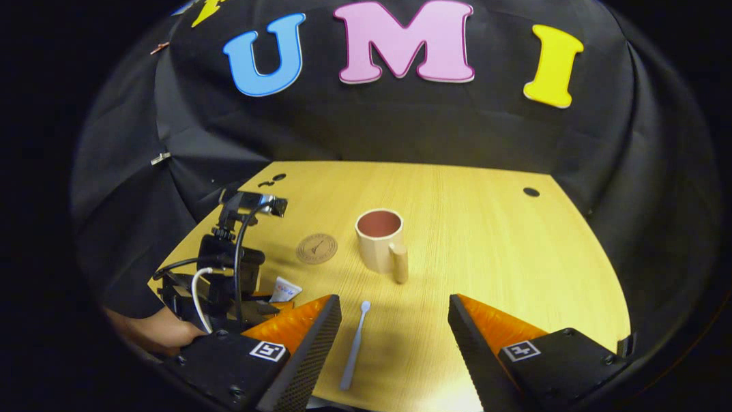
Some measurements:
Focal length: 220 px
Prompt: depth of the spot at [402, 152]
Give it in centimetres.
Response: 67.9 cm.

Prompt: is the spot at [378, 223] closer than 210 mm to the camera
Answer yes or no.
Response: No.

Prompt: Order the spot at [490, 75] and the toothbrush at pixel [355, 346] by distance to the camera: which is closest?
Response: The toothbrush at pixel [355, 346].

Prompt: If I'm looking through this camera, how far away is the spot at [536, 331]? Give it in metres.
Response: 0.067 m.

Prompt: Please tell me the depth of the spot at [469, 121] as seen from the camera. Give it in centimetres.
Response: 53.2 cm.

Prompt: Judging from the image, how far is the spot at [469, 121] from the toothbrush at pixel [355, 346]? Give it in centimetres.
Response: 64.8 cm.

